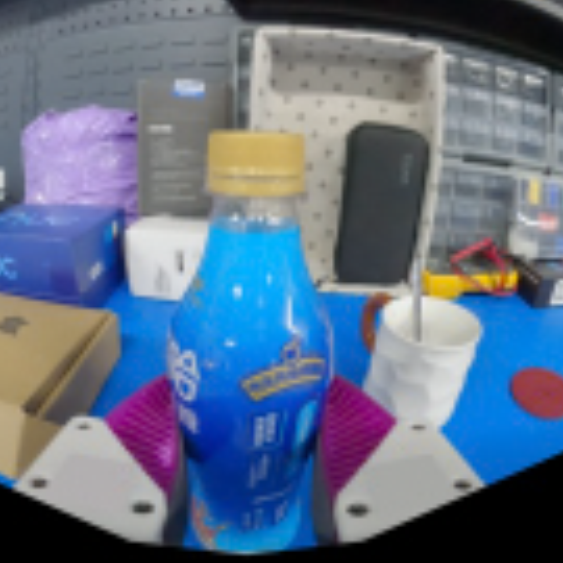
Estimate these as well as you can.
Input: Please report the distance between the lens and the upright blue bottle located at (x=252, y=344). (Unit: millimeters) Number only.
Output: 93
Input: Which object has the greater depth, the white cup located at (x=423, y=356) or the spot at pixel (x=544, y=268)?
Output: spot at pixel (x=544, y=268)
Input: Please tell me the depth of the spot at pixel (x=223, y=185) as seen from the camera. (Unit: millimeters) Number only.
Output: 94
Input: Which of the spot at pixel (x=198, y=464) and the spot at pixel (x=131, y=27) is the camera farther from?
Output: spot at pixel (x=131, y=27)
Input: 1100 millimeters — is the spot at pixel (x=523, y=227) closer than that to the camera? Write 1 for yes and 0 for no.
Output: 1
